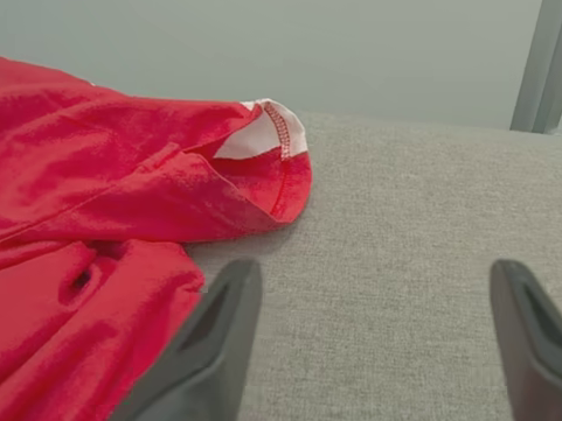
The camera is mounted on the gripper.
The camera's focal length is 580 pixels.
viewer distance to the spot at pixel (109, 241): 24 centimeters.
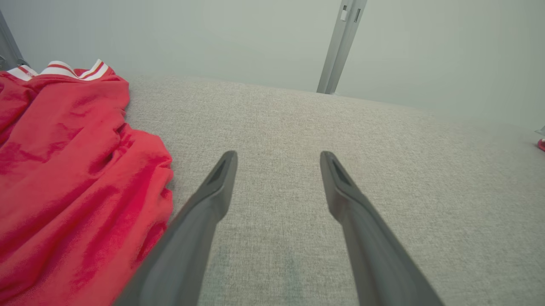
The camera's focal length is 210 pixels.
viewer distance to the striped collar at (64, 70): 20 centimeters.
